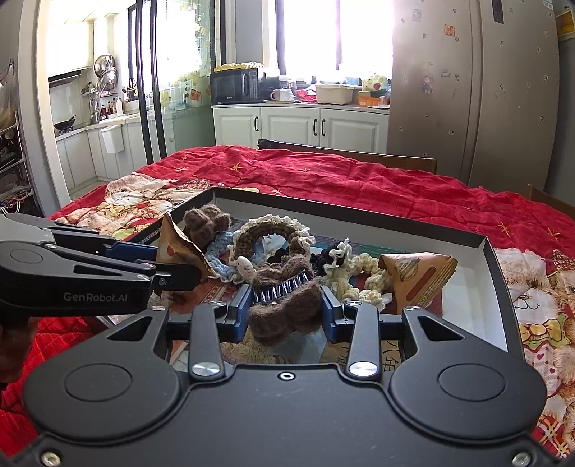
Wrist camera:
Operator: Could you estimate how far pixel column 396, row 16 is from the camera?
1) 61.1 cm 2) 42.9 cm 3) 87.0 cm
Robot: 3
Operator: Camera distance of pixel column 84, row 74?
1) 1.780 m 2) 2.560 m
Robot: 2
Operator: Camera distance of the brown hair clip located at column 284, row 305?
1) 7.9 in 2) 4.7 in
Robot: 2
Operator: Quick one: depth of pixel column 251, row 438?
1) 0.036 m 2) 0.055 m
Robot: 1
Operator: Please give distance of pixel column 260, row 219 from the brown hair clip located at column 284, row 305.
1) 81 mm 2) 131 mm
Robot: 2
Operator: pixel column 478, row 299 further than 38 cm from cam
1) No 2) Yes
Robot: 1
